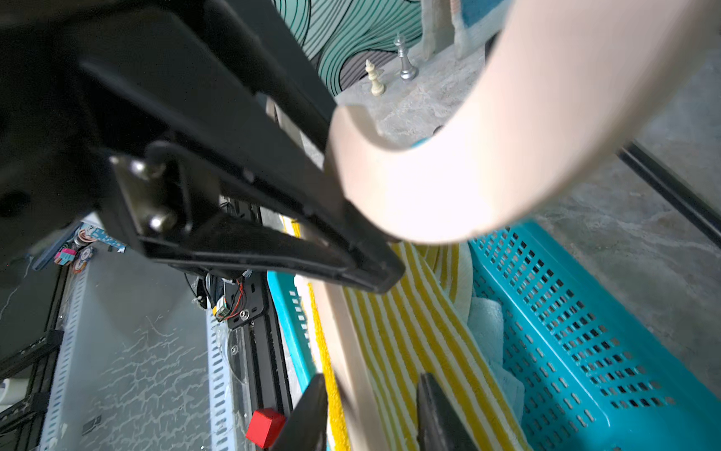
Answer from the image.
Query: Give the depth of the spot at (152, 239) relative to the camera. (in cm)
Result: 8.3 cm.
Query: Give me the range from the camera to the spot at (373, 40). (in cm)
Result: 59.8 cm.
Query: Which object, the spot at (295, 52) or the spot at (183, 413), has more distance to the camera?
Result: The spot at (183, 413).
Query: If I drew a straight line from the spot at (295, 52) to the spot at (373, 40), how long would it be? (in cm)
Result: 61.0 cm.
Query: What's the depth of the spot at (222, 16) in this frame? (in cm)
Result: 7.2 cm.
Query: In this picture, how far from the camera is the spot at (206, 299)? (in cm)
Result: 49.5 cm.
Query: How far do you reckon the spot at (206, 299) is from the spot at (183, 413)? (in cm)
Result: 16.1 cm.
